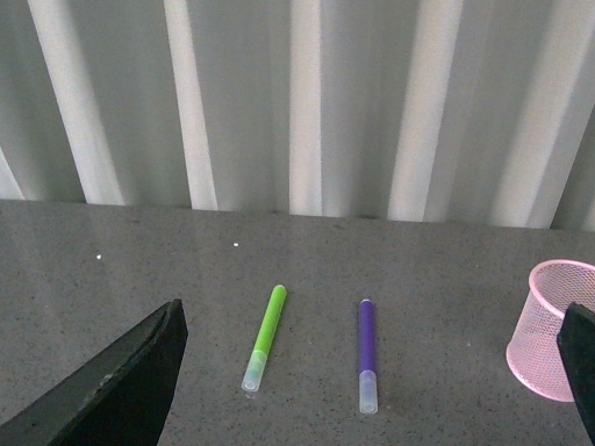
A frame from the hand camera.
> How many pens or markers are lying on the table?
two
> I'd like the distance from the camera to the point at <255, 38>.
About 0.588 m.
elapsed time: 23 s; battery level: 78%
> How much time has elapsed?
23 s
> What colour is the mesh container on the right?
pink
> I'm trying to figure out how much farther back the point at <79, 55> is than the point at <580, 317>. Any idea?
0.490 m.
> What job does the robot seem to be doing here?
It seems to be getting ready to pick up the pens, perhaps to put them in the mesh holder.
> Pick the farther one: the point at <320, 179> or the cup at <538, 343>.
The point at <320, 179>.
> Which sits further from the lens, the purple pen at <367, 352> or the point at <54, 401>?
The purple pen at <367, 352> sits farther back.
